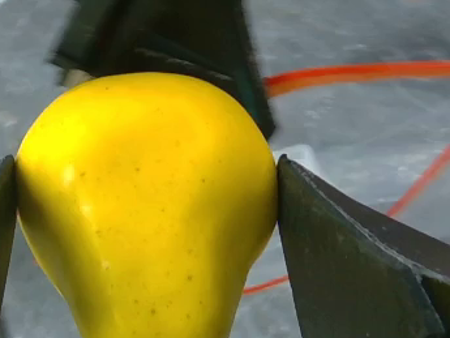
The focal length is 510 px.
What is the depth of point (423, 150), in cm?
35.8
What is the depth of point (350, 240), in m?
0.09
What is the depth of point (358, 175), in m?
0.37
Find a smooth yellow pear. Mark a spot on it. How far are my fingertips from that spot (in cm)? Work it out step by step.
Where the fingertips would meet: at (148, 174), depth ≈ 14.9 cm
Smooth yellow pear: at (148, 174), depth ≈ 11.7 cm
Forward = object depth − fingertip depth = 11.7 − 14.9 = -3.2 cm
Right of the fingertips ≈ 0.0 cm
Down from the fingertips ≈ -0.4 cm
Distance = √(forward² + right² + down²) = √((-3.2)² + 0.0² + (-0.4)²) = 3.2 cm
